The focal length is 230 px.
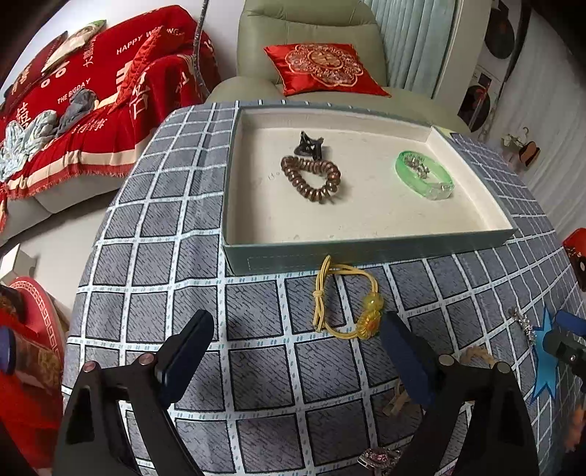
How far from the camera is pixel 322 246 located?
12.5 cm

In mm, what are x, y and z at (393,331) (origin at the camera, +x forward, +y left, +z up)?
(92, -45, -37)

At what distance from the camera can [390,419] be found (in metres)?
0.098

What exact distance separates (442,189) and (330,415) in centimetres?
23.2

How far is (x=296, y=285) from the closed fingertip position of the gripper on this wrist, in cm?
1.9

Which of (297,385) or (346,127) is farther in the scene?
(346,127)

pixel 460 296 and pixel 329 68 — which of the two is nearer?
pixel 460 296

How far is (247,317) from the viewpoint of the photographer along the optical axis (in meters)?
0.131

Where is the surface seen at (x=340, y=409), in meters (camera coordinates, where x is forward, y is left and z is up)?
(0.103, -0.025, -0.090)

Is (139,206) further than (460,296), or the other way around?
(139,206)

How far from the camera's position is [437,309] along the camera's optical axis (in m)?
0.139

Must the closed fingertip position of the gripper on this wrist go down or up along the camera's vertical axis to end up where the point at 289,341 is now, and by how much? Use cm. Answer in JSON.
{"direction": "down", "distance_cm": 1.8}

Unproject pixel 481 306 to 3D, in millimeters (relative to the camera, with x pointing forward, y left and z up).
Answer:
(142, -160, -48)

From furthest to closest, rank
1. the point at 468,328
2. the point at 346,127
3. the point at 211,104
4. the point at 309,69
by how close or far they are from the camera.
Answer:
the point at 309,69 → the point at 211,104 → the point at 346,127 → the point at 468,328

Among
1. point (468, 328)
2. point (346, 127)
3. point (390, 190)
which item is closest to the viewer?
point (468, 328)

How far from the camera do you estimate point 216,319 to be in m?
0.128

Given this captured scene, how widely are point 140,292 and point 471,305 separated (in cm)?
25.8

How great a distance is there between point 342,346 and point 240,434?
0.080 m

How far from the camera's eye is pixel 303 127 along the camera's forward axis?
25.8cm

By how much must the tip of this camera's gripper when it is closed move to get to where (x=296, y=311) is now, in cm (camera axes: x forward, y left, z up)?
(0.4, -0.1, -0.2)

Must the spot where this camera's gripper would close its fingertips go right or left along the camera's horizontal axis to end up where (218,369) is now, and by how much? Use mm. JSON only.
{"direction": "left", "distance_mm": 44}

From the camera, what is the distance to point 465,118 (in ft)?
3.561

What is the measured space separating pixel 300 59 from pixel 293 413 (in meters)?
0.963

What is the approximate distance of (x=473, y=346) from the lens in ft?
0.395

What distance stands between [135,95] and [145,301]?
2.478ft

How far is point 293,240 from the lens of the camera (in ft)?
0.527

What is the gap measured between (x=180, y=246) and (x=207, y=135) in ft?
0.559
